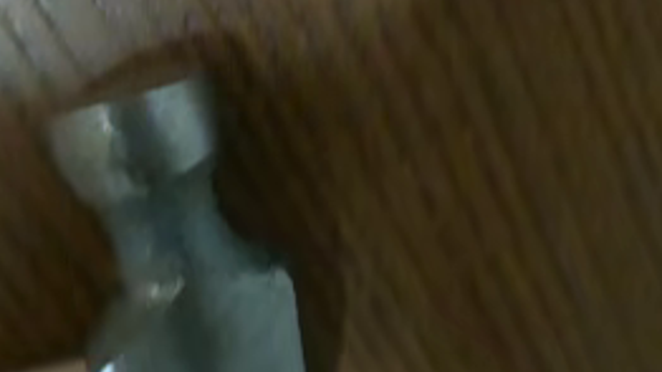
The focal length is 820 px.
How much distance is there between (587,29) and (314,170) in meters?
0.033

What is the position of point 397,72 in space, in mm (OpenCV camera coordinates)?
(7, -12, 92)

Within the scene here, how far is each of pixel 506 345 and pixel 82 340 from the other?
52 millimetres

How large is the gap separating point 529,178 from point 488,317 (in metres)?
0.018

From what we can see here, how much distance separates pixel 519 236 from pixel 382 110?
0.90 inches

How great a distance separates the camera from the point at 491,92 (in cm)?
9.5

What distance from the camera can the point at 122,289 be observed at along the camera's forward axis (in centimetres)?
8.3

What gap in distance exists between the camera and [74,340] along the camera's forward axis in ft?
0.311

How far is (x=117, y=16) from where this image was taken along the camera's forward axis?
0.283 feet

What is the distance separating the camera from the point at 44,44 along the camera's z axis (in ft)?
0.281

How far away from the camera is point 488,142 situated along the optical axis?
96 mm

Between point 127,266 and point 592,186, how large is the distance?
0.178ft

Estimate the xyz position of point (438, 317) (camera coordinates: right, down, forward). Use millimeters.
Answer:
(13, 16, 102)

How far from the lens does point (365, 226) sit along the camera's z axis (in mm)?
97

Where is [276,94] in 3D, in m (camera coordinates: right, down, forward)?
(-0.006, -0.010, 0.091)

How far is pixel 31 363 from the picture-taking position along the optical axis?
9.5 cm

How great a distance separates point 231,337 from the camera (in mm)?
86
